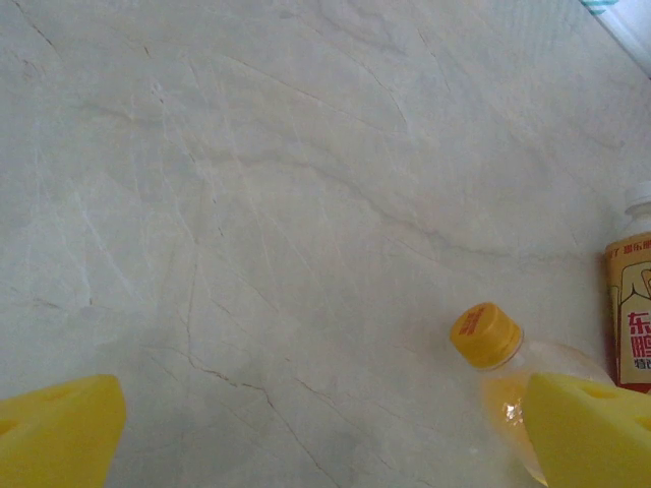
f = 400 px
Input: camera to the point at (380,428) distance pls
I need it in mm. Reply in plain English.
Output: Estimated at 199 millimetres.
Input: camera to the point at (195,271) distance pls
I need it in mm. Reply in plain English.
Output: Estimated at 182 millimetres.
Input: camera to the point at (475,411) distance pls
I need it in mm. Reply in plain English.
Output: Estimated at 224 millimetres.
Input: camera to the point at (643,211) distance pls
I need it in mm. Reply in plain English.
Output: Estimated at 284 millimetres.
